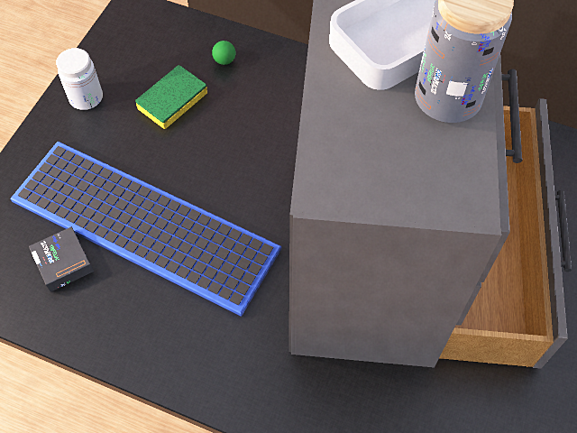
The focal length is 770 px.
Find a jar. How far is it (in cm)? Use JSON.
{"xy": [79, 78], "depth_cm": 129.4}
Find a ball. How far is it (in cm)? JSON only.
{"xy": [224, 52], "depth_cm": 138.4}
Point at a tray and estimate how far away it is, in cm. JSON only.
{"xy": [381, 39], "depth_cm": 90.4}
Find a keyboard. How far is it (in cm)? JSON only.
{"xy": [149, 226], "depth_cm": 123.0}
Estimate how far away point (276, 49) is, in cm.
143.8
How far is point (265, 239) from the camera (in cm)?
122.2
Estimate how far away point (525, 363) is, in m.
1.119
